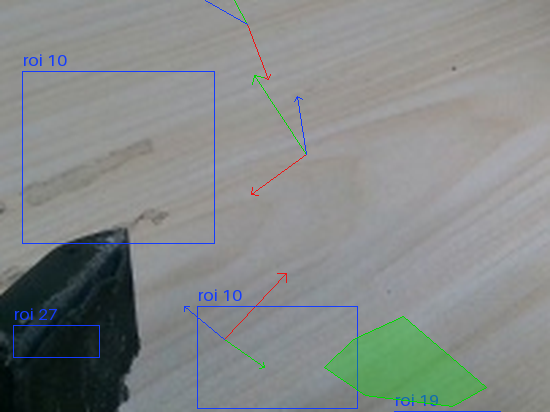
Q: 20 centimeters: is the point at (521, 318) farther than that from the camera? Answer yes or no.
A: no
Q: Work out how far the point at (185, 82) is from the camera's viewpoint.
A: 20.1 centimeters
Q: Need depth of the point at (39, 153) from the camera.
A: 18.3 centimeters
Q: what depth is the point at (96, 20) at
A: 22.0 centimeters
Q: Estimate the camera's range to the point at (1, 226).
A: 16.7 centimeters
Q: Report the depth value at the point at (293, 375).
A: 14.0 centimeters
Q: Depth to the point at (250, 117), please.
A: 19.1 centimeters
